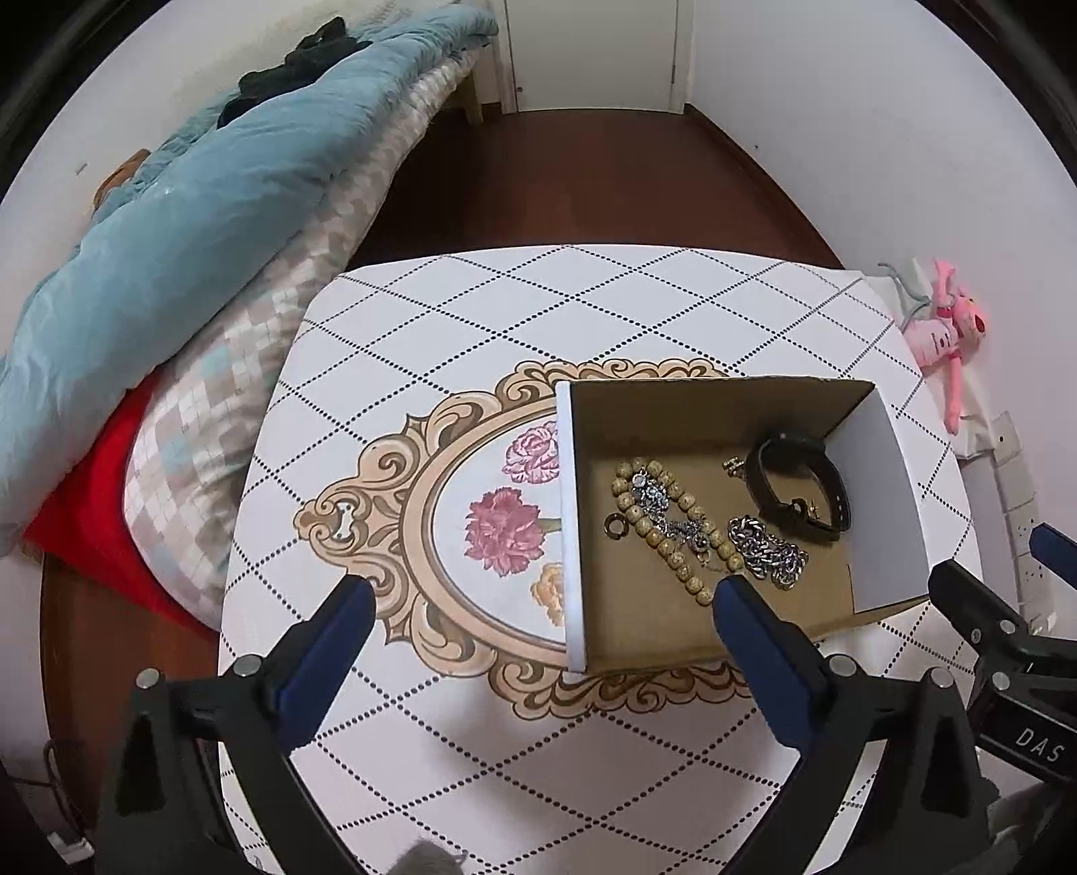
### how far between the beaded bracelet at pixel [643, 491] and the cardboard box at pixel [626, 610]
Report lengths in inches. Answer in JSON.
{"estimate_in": 2.5}

